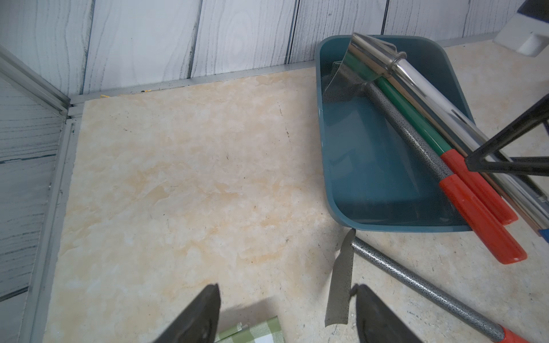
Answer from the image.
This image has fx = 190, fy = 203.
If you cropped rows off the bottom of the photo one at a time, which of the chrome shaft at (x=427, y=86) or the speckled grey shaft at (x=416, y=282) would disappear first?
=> The speckled grey shaft
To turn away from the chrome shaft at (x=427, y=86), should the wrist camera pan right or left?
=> Left
